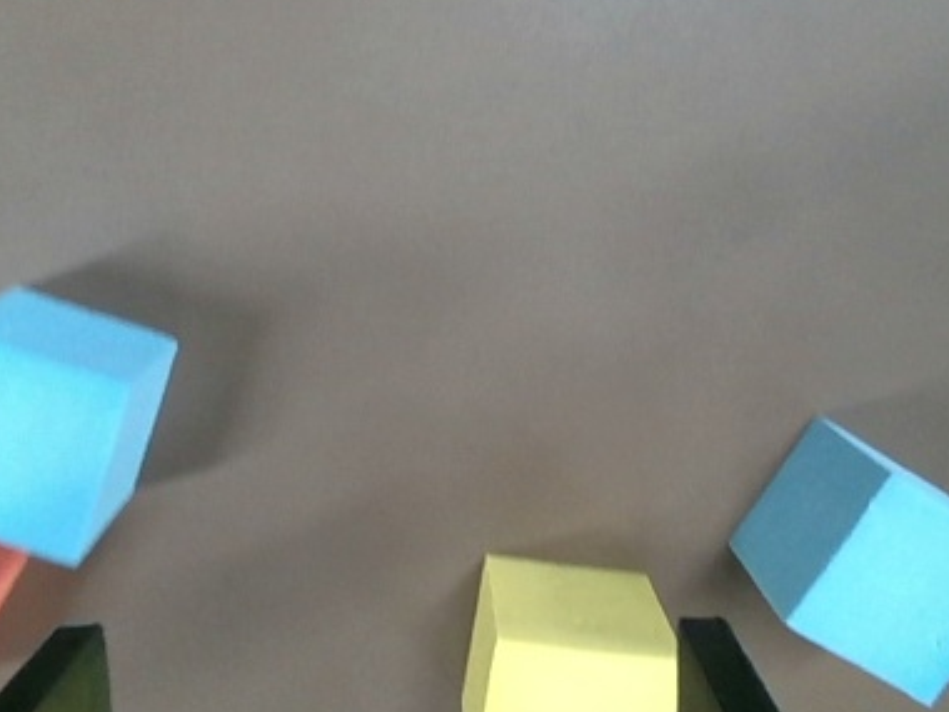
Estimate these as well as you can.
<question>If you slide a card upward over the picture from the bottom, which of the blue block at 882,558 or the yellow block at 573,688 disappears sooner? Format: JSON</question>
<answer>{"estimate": "the yellow block"}</answer>
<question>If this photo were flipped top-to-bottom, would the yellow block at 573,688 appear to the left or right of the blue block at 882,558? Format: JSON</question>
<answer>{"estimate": "left"}</answer>
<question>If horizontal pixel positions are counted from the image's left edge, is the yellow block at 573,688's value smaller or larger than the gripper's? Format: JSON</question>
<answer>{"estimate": "larger"}</answer>
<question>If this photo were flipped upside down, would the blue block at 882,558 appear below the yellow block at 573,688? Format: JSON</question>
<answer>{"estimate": "yes"}</answer>
